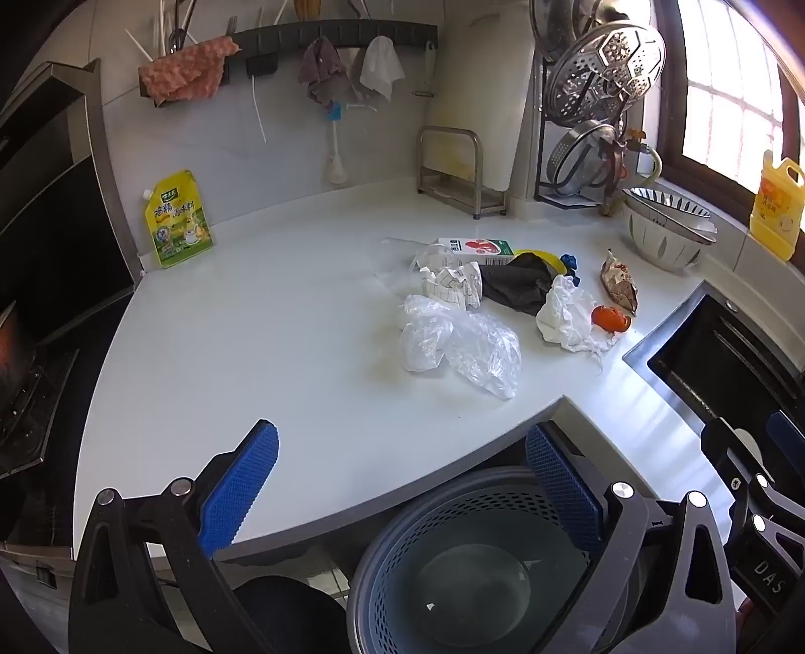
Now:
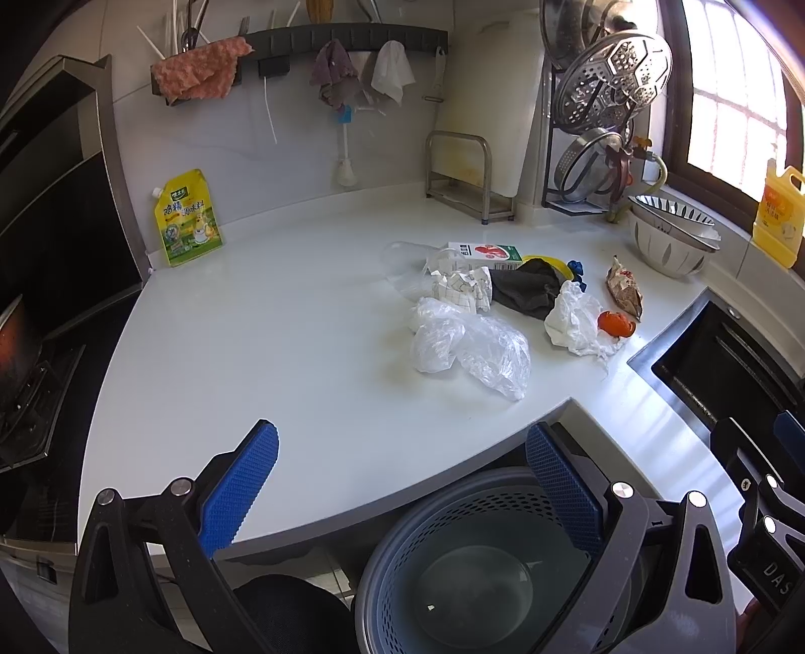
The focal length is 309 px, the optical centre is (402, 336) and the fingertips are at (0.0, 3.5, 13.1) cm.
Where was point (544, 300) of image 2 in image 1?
[536, 295]
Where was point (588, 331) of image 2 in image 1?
[582, 326]
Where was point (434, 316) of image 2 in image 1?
[421, 314]
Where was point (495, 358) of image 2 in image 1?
[485, 356]
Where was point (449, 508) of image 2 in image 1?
[442, 507]
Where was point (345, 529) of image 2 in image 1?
[342, 528]
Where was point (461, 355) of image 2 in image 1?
[449, 352]
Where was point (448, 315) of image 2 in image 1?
[436, 312]
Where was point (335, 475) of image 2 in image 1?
[325, 475]
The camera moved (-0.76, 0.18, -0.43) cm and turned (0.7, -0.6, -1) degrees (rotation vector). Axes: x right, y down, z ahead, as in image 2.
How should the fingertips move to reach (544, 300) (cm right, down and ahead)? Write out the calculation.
In image 1: (536, 295)
Lens distortion: small
Corrected for the turn = (536, 295) rotated by (-0.7, 0.6, 1) degrees = (540, 301)
Parallax in x = 540 − 544 = -4 px, too small to triangulate
Depth by eye ≈ 30.1 cm
Right of the camera ≈ 14.9 cm
Down from the camera ≈ -3.8 cm
Offset = (right, down, depth) − fingertips = (14.9, -3.8, 30.1) − (0.0, 3.5, 13.1) = (14.9, -7.3, 17.0) cm
Would closing now pinch that exact spot? no
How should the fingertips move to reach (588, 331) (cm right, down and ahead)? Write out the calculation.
In image 1: (582, 326)
Lens distortion: too large to triangulate
Depth by eye ≈ 27.2 cm
Right of the camera ≈ 18.8 cm
Down from the camera ≈ -0.5 cm
Offset = (right, down, depth) − fingertips = (18.8, -0.5, 27.2) − (0.0, 3.5, 13.1) = (18.8, -4.0, 14.1) cm
Would closing now pinch that exact spot? no
